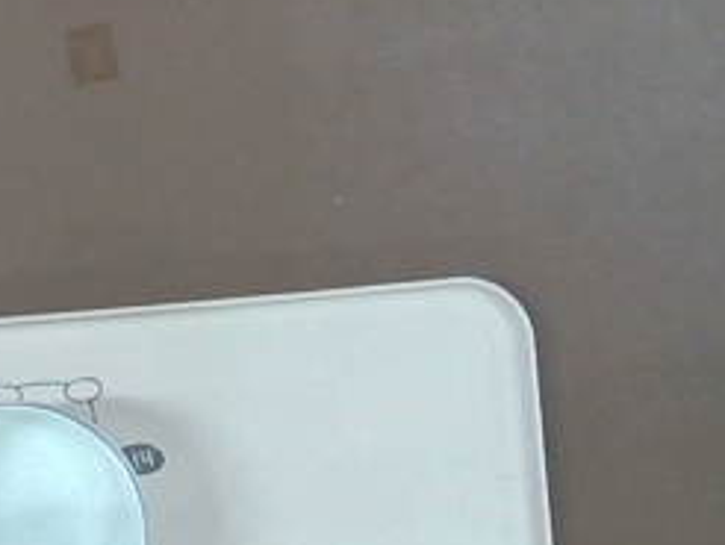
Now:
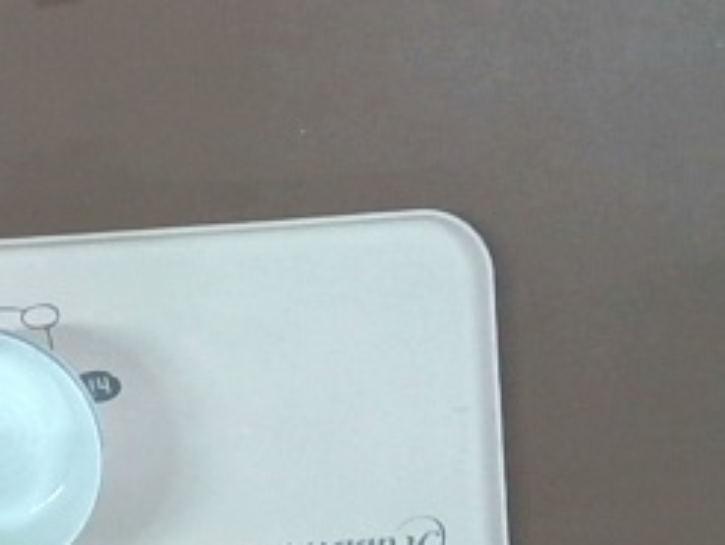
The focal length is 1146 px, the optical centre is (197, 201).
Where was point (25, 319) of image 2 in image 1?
[68, 393]
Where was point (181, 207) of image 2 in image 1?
[220, 279]
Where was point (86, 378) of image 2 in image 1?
[129, 451]
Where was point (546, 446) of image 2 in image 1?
[595, 514]
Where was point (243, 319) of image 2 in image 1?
[284, 390]
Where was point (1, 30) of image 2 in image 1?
[41, 110]
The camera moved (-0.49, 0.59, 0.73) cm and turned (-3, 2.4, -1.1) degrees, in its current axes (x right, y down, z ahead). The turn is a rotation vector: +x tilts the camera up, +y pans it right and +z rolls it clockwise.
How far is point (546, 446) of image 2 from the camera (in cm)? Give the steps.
Match in image 1: (595, 514)
Lens distortion: small
Without the rotation = (595, 514) rotated by (3, -2.4, 1.1) degrees = (532, 454)
Disparity in x = 532 − 546 = -14 px
Pixels from centre = 532 − 197 = 335 px
Depth = (focal length × move right − pixels from centre × move ahead) / disparity = (1146 × (-0.49) − 335 × 0.73) / (-14) = (-561.54 − 244.55) / (-14) = -806.09 / (-14) = 57.6 cm
